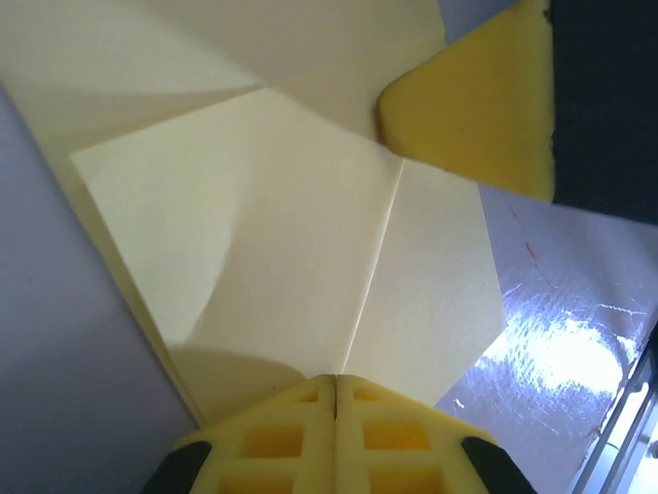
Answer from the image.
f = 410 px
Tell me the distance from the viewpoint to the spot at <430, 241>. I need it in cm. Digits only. 11.3
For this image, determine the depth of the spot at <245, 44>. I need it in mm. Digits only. 77
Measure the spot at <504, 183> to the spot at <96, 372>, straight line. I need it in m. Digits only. 0.080
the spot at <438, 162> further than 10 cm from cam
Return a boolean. false
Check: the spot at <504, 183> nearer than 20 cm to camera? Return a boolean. true
